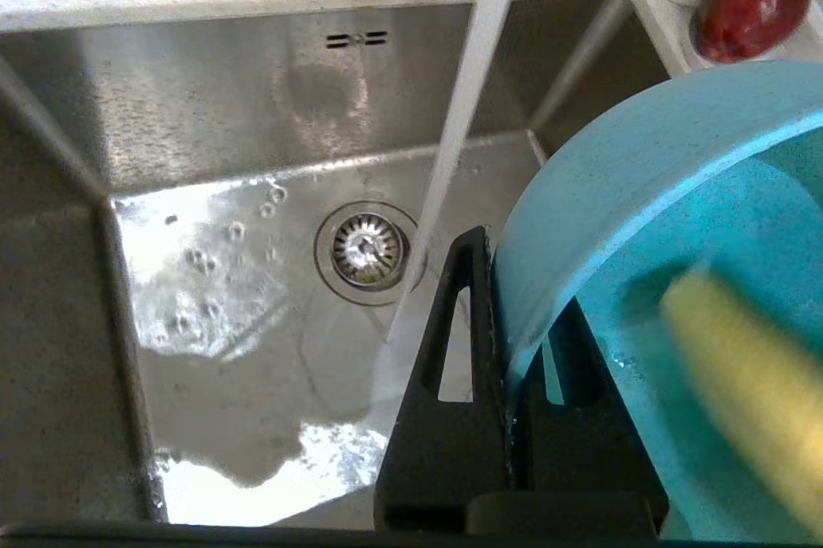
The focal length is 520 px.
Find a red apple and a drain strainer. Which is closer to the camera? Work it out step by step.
Red apple: pixel (754, 12), depth ~ 37.1 cm
Drain strainer: pixel (368, 251), depth ~ 53.2 cm
Depths: 37.1 < 53.2
Closer to the camera: red apple
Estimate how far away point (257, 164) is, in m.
0.509
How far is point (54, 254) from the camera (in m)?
0.361
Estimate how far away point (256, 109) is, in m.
0.439
